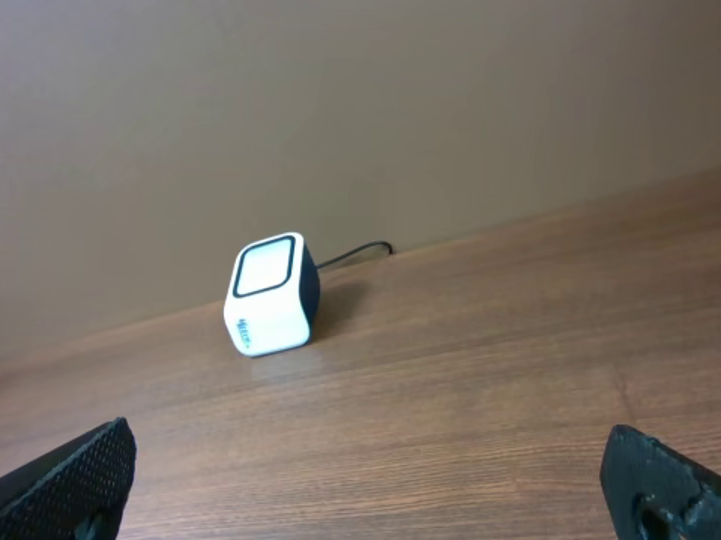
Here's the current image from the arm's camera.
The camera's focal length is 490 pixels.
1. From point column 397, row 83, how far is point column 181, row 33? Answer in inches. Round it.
Around 10 inches.
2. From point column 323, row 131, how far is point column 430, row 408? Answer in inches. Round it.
Around 14 inches.
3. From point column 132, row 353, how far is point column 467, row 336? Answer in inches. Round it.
Around 18 inches.
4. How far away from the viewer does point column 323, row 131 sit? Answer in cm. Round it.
Around 58 centimeters.
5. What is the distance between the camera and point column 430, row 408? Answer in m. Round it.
Around 0.37 meters.
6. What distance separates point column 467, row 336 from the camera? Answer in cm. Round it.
Around 43 centimeters.
